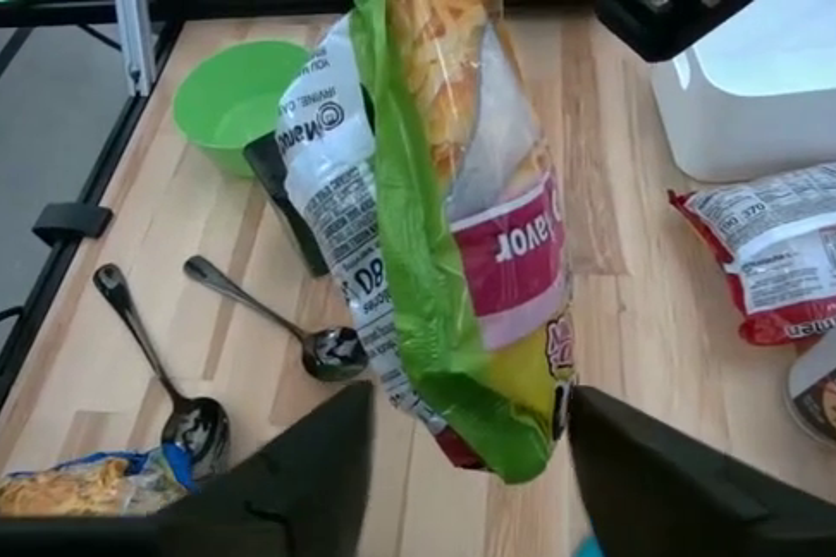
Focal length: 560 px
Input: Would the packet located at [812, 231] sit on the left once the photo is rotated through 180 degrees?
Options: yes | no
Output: yes
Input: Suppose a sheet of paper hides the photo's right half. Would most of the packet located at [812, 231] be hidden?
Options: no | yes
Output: yes
